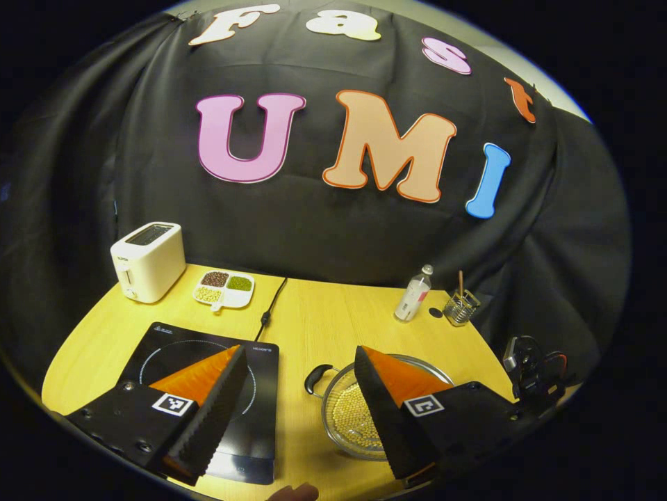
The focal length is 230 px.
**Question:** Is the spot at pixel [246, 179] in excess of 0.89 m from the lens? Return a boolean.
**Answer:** False

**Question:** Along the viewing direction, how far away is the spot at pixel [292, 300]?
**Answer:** 0.547 m or so.

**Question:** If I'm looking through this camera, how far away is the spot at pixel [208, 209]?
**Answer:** The spot at pixel [208, 209] sits about 0.518 m away.

